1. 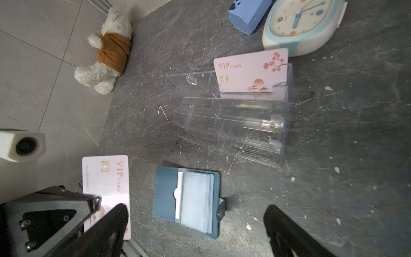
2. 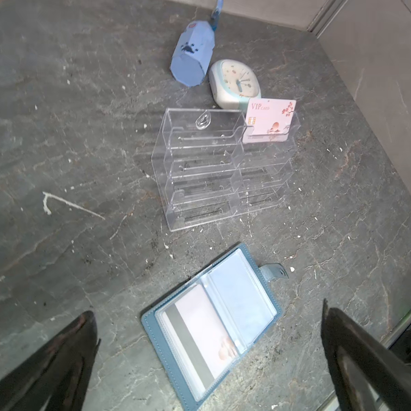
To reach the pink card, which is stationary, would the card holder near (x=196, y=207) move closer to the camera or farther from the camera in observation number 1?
closer
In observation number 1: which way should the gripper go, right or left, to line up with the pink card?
right
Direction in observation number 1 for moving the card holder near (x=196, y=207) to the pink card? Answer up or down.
up
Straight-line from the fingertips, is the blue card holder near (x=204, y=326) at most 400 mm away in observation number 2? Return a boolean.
true
